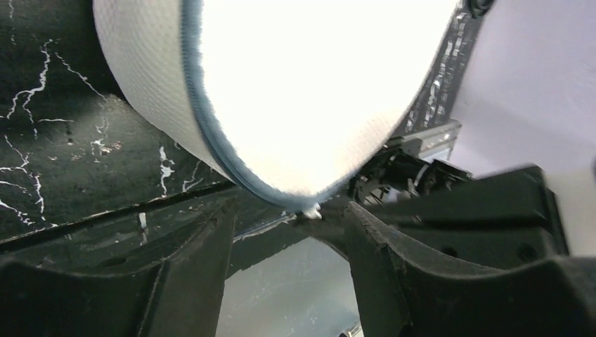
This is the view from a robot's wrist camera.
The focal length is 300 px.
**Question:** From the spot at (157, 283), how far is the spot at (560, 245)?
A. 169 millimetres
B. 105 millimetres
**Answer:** A

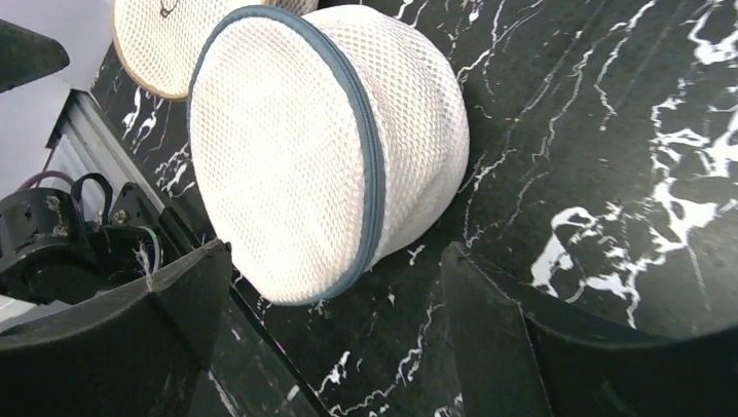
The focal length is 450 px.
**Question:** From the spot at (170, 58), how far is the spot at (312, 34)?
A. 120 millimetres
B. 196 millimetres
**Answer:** B

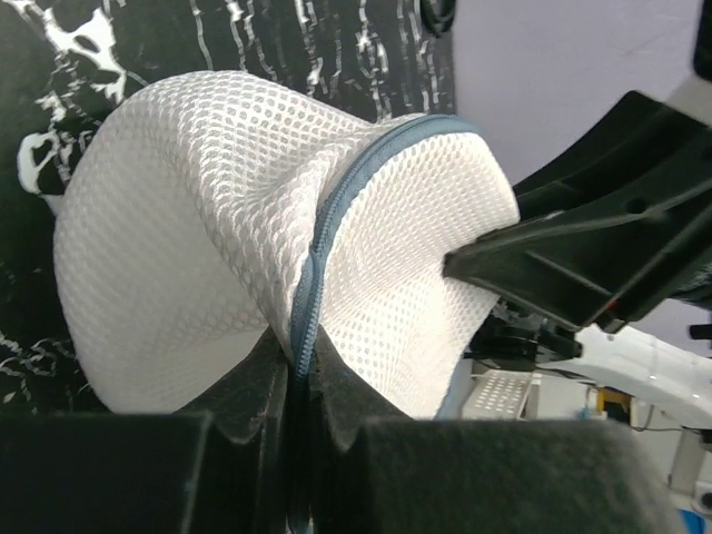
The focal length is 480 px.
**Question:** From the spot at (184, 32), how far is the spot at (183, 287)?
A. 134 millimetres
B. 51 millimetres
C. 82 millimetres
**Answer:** A

